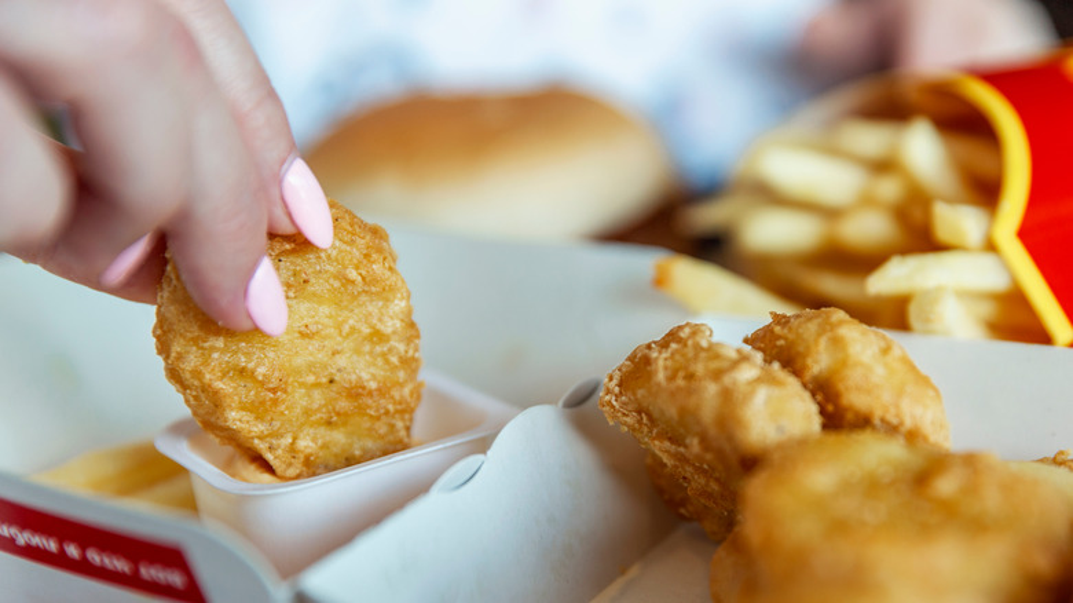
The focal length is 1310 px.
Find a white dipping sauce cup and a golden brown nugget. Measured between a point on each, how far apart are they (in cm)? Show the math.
White dipping sauce cup: pixel (337, 492), depth ≈ 20.4 cm
Golden brown nugget: pixel (307, 364), depth ≈ 20.6 cm
Gap in the image plane ≈ 2.0 cm
Depth gap = 20.6 - 20.4 = 0.2 cm
Total distance = √(gap in the image plane² + depth gap²) = √(2.0² + 0.2²) = 2.0 cm
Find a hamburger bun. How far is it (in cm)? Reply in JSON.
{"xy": [498, 164], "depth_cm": 39.5}
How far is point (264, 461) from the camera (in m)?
0.21
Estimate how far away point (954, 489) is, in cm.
16.3
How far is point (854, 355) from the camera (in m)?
0.19
